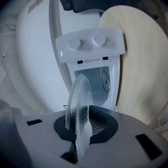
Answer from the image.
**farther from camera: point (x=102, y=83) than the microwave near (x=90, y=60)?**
yes

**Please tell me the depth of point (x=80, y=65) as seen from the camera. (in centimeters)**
The camera is 19.5 centimeters from point (x=80, y=65).

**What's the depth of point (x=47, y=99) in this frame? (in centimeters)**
Somewhere near 149.5 centimeters.

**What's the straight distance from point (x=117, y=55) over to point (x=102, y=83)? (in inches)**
approx 13.7 inches

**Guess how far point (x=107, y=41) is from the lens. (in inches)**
Depth: 4.7 inches.

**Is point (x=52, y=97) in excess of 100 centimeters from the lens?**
yes

